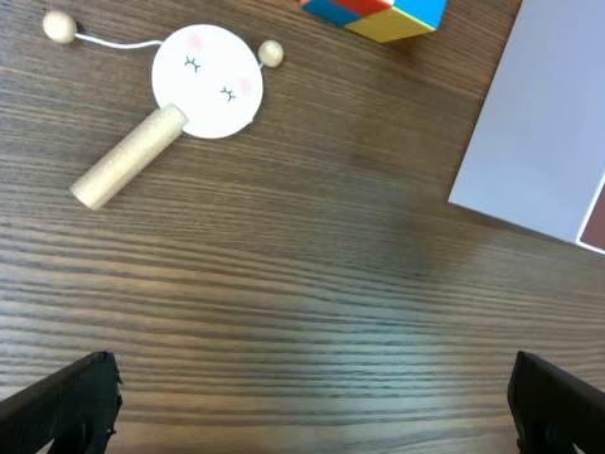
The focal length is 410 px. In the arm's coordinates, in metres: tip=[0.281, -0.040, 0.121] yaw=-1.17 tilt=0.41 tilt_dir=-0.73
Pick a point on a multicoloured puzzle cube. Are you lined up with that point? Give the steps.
Multicoloured puzzle cube: at (386, 19)
Spot straight below the gripper: (220, 222)
Gap right in the picture ≈ 0.074 m
Gap up in the picture ≈ 0.099 m
Picture right, in the arm's axes = (cos(yaw), sin(yaw)) = (cos(-1.17), sin(-1.17)) = (0.390, -0.921)
Picture up, in the arm's axes = (-sin(yaw), cos(yaw)) = (0.921, 0.390)
Move = gap right · picture right + gap up · picture up = 0.074 · (0.390, -0.921) + 0.099 · (0.921, 0.390) = (0.120, -0.030) m
New position = tip + move = (0.281, -0.040) + (0.120, -0.030) = (0.401, -0.070) m
Distance to move = √(0.120² + (-0.030)²) = 0.124 m
Lined up (within 0.02 m)? 0.124 ≥ 0.02, so no
